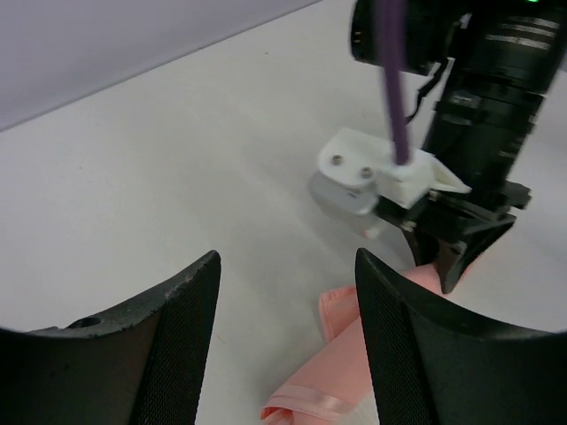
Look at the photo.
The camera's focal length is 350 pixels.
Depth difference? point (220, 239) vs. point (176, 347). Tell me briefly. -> By about 24.2 cm.
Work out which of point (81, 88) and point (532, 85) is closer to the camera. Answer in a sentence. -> Point (532, 85) sits closer.
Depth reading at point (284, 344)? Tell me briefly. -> Approximately 27.8 cm.
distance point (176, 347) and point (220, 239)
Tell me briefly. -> About 24.5 cm.
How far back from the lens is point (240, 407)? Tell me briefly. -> 25.2 cm from the camera.
